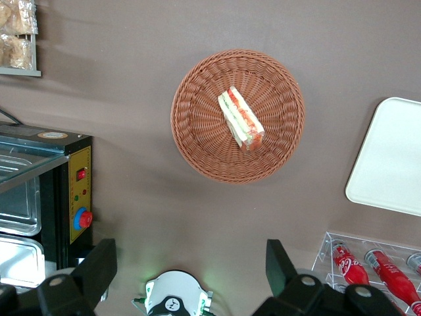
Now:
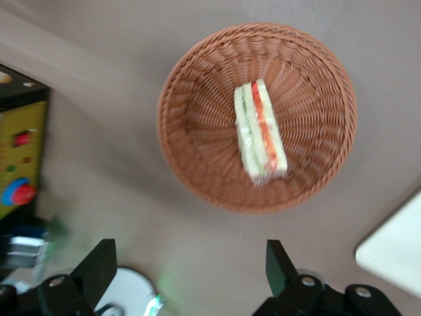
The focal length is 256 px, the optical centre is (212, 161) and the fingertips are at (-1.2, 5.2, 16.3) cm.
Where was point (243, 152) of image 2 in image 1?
[234, 131]
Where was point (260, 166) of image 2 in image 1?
[247, 133]
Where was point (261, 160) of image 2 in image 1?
[246, 130]
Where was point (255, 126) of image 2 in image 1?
[236, 112]
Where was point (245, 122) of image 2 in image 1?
[229, 113]
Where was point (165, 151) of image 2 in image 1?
[182, 152]
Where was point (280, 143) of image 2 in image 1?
[256, 118]
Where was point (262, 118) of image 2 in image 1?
[239, 107]
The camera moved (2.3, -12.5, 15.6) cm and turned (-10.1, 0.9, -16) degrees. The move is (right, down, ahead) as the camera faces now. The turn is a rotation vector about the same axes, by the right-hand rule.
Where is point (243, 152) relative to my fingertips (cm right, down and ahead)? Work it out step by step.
In image 1: (234, 131)
Lens distortion: small
Corrected for the turn = (234, 131) rotated by (10.1, -0.9, 16) degrees = (245, 92)
Disparity in y = 92 - 152 = -60 px
Pixels from centre = 92 - 161 = -69 px
Depth = (focal length * move down - pixels from centre * move ahead) / disparity = (256 * (-12.5) - (-69) * 15.6) / (-60) = (-3200 - (-1076.4)) / (-60) = -2123.6 / (-60) = 35.4 cm
Right of the camera = (x - centre x) * depth / focal length = (243 - 212) * 35.4 / 256 = 4.3 cm
Down from the camera = (y - centre y) * depth / focal length = (152 - 161) * 35.4 / 256 = -1.2 cm
Offset = (right, down, depth) - fingertips = (4.3, -1.2, 35.4) - (-1.2, 5.2, 16.3) = (5.5, -6.4, 19.1) cm
Between the fingers? no
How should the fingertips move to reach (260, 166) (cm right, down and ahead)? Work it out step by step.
In image 1: (247, 133)
Lens distortion: small
Corrected for the turn = (247, 133) rotated by (10.1, -0.9, 16) degrees = (257, 97)
Disparity in y = 97 - 166 = -69 px
Pixels from centre = 97 - 161 = -64 px
Depth = (focal length * move down - pixels from centre * move ahead) / disparity = (256 * (-12.5) - (-64) * 15.6) / (-69) = (-3200 - (-998.4)) / (-69) = -2201.6 / (-69) = 31.9 cm
Right of the camera = (x - centre x) * depth / focal length = (260 - 212) * 31.9 / 256 = 6.0 cm
Down from the camera = (y - centre y) * depth / focal length = (166 - 161) * 31.9 / 256 = 0.6 cm
Offset = (right, down, depth) - fingertips = (6.0, 0.6, 31.9) - (-1.2, 5.2, 16.3) = (7.2, -4.6, 15.6) cm
Between the fingers? no
